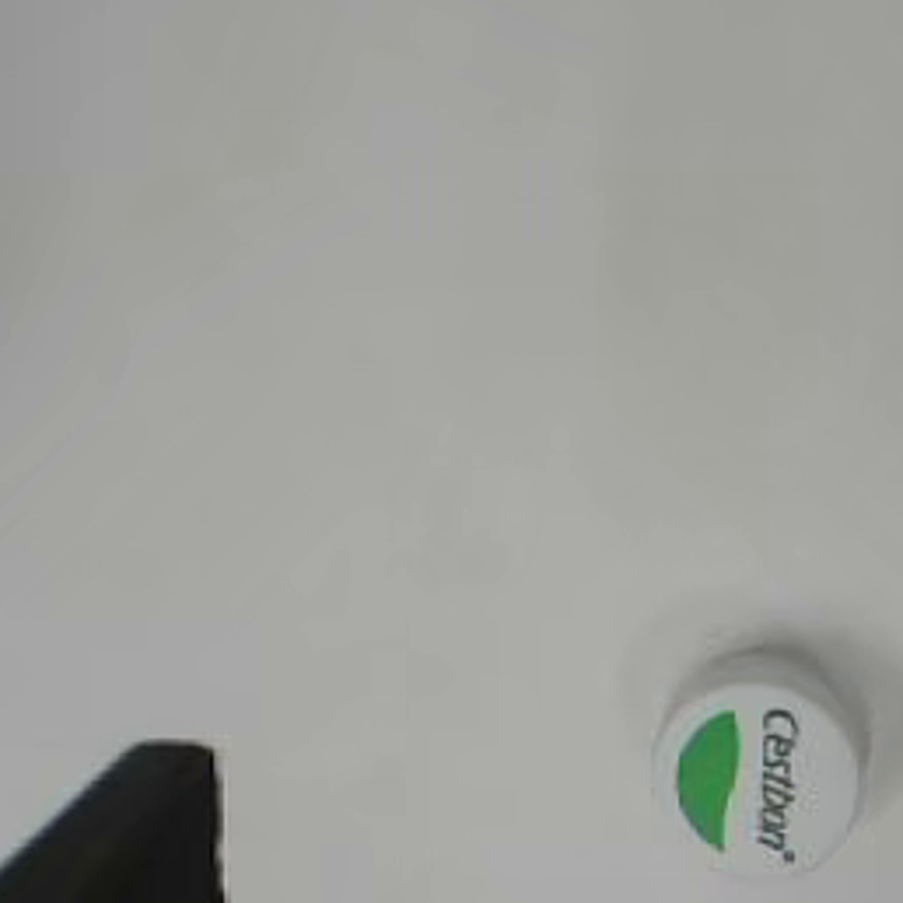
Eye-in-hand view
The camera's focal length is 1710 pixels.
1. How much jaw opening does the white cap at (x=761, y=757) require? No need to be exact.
1 in
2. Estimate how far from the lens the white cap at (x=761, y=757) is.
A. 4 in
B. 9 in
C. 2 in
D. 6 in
B
